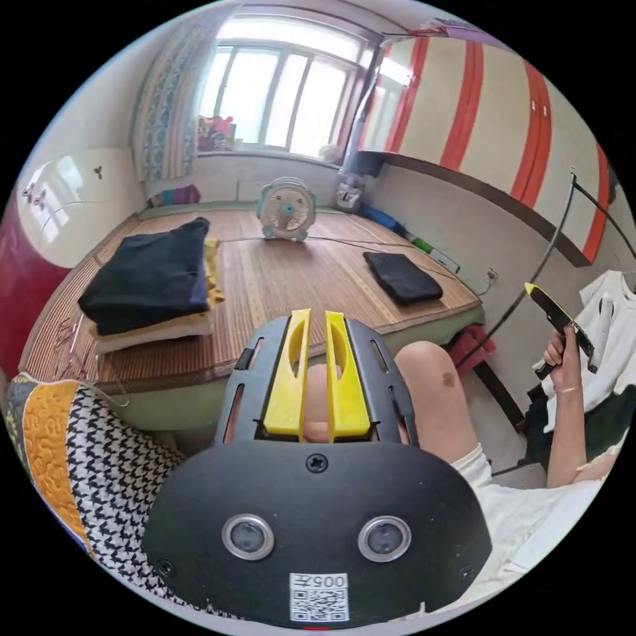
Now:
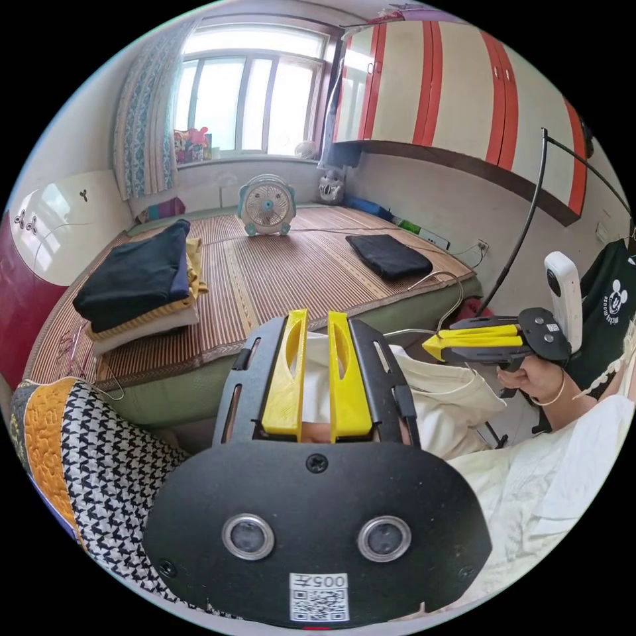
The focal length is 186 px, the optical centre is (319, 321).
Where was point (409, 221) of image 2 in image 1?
[422, 239]
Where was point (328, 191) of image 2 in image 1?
[345, 198]
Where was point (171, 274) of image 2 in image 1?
[189, 282]
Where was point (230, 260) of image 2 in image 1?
[245, 263]
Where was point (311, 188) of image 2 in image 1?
[329, 193]
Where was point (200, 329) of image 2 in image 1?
[212, 340]
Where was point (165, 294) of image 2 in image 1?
[182, 307]
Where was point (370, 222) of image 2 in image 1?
[385, 236]
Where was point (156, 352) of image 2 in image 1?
[164, 357]
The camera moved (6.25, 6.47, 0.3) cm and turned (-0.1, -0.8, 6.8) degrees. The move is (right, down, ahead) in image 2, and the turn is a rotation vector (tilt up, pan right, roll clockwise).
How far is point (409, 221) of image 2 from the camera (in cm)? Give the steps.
In image 1: (422, 239)
Lens distortion: too large to triangulate
Depth ≈ 171.6 cm
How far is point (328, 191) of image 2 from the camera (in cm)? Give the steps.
In image 1: (345, 198)
Lens distortion: too large to triangulate
Depth ≈ 197.4 cm
